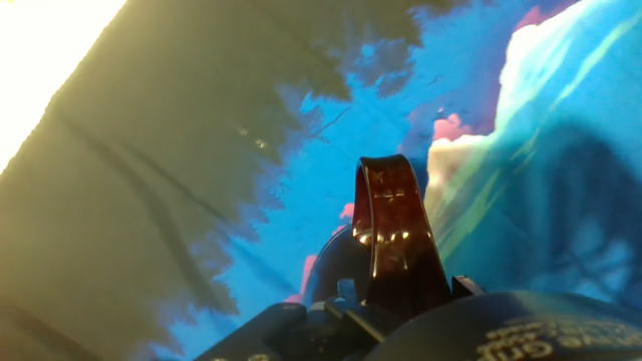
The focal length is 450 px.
What depth would a depth sensor at the camera report for the spot at pixel (295, 292)?
1) 1007 millimeters
2) 536 millimeters
2
How much distance separates the camera from the spot at pixel (461, 235)?
1) 535 millimeters
2) 335 millimeters
3) 132 millimeters
4) 210 millimeters
1
Need depth of the spot at pixel (24, 109) from the camera.
1) 976 millimeters
2) 513 millimeters
3) 1855 millimeters
4) 270 millimeters
2
what is distance between the spot at pixel (219, 291) and the spot at pixel (8, 34)
1) 373 millimeters
2) 46 millimeters
3) 92 millimeters
4) 185 millimeters
1
What is the direct line distance between the spot at pixel (24, 109) and the spot at pixel (127, 271)?
1) 363 millimeters
2) 1027 millimeters
3) 611 millimeters
4) 216 millimeters
4
how far away is the spot at pixel (127, 271) from the camera in this shot
1) 532 millimeters
2) 2554 millimeters
3) 1166 millimeters
1
Checking: how far is the spot at pixel (219, 291) from my camera right now?
1) 958 millimeters
2) 1717 millimeters
3) 534 millimeters
4) 3078 millimeters
3
The spot at pixel (295, 292) and the spot at pixel (227, 169): distance?
1) 316 millimeters
2) 164 millimeters
2
